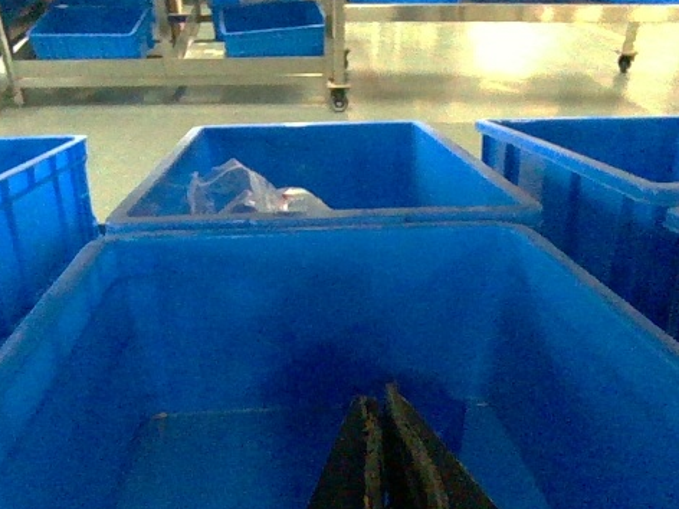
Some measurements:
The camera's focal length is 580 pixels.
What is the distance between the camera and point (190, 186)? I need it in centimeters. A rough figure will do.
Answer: 71 cm
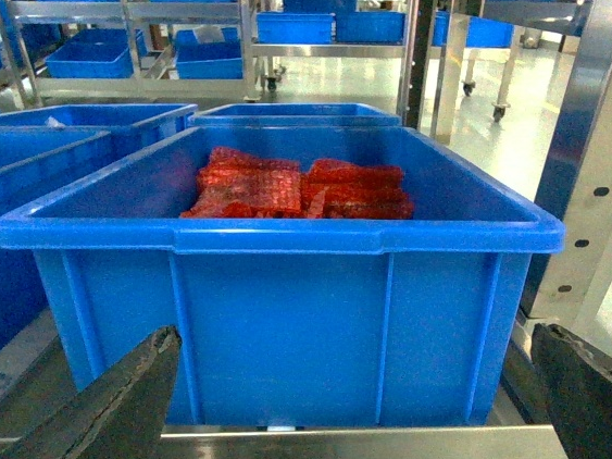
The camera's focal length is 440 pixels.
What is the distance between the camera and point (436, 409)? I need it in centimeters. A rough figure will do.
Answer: 31 cm
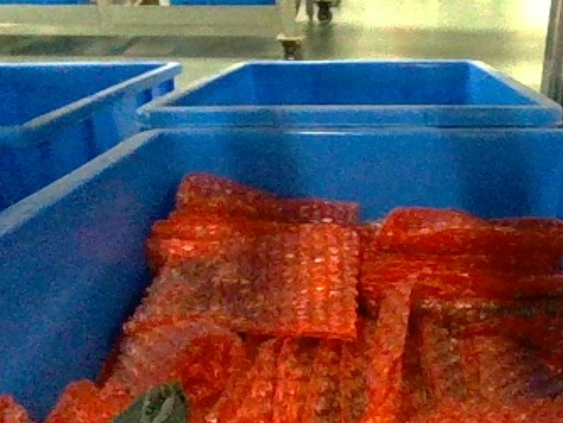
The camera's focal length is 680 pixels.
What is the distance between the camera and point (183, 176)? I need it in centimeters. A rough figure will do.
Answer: 56 cm
